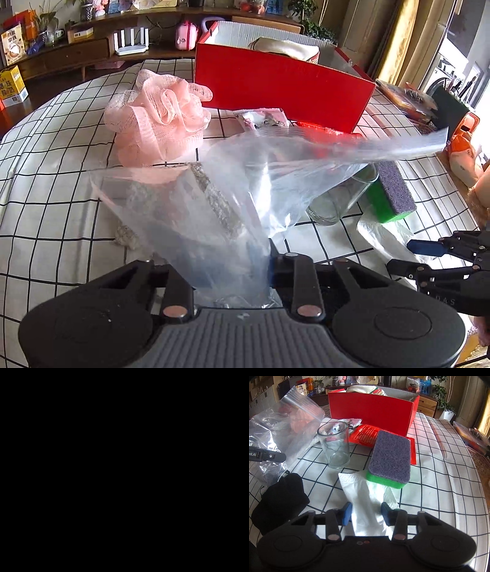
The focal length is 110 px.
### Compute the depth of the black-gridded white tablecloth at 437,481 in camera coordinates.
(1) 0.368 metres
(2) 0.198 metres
(2)

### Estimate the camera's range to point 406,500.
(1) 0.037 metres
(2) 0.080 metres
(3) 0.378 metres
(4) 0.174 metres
(4)

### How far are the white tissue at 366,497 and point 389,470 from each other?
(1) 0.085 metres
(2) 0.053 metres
(2)

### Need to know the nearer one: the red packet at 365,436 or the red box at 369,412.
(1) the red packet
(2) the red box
(1)

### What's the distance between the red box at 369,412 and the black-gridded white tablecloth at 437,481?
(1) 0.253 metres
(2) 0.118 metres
(1)

